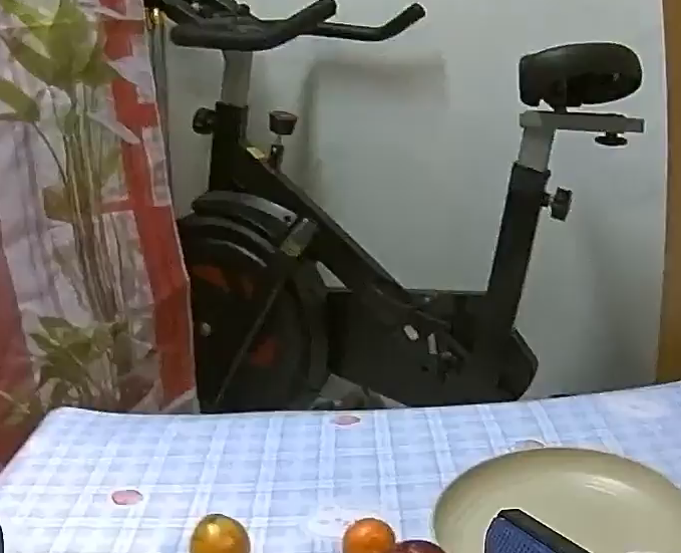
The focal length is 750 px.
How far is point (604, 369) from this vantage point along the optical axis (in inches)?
58.76

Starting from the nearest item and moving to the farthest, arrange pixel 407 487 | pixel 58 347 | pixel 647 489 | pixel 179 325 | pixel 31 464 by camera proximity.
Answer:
pixel 647 489
pixel 407 487
pixel 31 464
pixel 58 347
pixel 179 325

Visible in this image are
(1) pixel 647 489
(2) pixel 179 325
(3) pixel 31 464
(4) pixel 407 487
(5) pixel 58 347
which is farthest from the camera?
(2) pixel 179 325

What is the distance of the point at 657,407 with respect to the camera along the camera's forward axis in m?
0.680

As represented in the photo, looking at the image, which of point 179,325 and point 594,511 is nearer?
point 594,511

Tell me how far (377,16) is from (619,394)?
1017 mm

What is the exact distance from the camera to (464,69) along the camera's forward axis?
143.9 cm

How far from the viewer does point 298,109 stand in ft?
5.324

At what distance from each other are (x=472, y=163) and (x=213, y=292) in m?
0.587

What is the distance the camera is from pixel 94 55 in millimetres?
1154

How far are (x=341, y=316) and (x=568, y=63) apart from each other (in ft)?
2.161

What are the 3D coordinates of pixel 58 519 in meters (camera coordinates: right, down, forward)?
(-0.227, 0.197, 0.555)

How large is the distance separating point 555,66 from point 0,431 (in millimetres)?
973

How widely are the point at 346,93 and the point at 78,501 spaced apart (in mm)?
1164

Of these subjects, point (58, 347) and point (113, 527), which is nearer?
point (113, 527)

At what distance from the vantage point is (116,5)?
1183 mm

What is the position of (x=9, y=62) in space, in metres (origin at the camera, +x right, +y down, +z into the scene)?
(-0.480, -0.327, 1.000)

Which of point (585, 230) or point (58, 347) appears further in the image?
point (585, 230)

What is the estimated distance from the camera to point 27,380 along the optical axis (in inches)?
42.38

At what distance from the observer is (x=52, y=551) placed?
51.3 centimetres

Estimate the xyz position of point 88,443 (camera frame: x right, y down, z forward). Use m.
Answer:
(-0.242, 0.161, 0.682)

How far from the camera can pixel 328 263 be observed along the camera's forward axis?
138.1 centimetres

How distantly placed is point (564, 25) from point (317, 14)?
54.8 centimetres
